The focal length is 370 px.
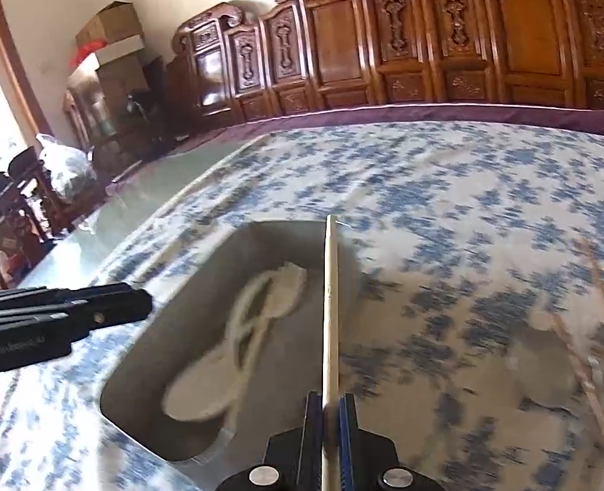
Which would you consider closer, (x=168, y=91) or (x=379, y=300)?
(x=379, y=300)

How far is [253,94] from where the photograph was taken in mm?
1586

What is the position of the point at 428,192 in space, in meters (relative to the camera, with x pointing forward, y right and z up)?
(0.397, 0.141, 0.064)

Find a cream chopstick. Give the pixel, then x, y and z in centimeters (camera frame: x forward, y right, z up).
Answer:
(331,331), at (14.7, 1.2, -3.5)

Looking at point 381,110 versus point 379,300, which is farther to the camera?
point 381,110

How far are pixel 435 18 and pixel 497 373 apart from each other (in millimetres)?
1255

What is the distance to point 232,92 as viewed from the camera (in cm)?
165.2

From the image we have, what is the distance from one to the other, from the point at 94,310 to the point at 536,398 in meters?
0.25

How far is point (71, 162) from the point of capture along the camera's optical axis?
1.70 m

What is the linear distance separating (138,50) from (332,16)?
117.8cm

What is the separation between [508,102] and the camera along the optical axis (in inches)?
39.50

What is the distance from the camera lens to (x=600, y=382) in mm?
157

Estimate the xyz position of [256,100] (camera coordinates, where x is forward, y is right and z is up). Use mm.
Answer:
(1589, -215, 675)

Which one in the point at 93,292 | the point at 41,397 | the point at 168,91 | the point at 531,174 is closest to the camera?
the point at 93,292

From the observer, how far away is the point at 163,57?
181.0 cm

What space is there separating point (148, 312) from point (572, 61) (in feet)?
4.21

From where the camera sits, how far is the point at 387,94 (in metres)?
1.24

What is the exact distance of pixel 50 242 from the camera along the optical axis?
1183mm

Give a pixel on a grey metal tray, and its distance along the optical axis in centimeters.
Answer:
(143, 372), 24.4 centimeters
